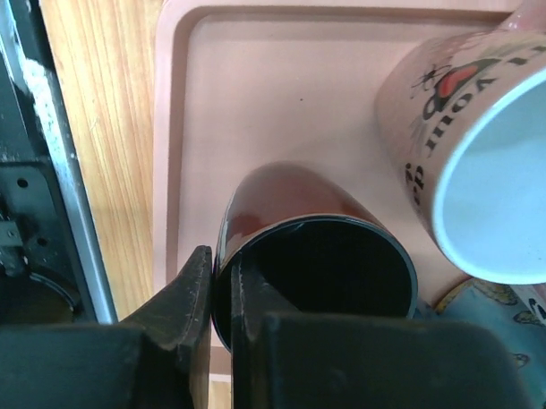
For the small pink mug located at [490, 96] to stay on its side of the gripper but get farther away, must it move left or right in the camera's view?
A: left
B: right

B

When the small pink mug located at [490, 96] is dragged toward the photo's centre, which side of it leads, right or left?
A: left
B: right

A

